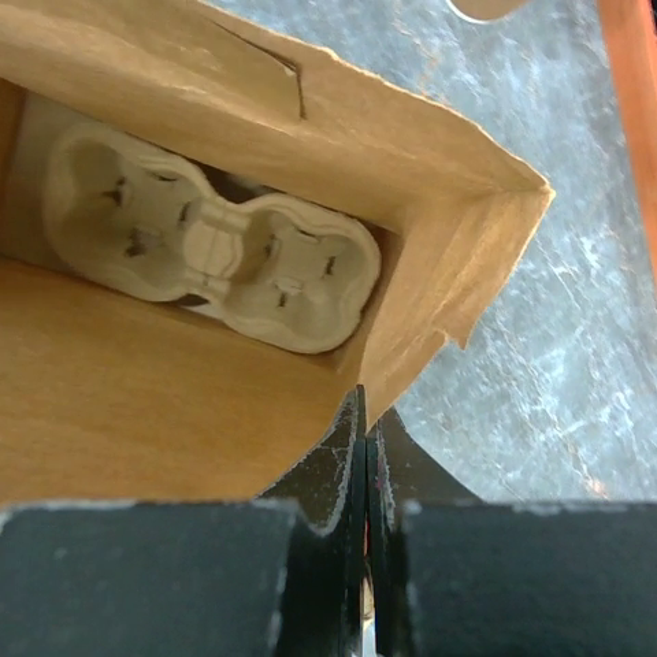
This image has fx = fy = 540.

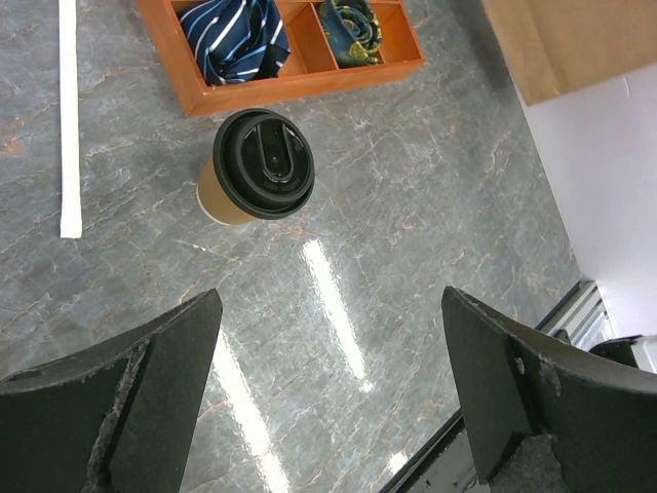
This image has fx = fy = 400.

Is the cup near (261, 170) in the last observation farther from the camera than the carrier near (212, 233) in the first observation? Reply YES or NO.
NO.

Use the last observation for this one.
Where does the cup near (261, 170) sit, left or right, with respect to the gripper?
left

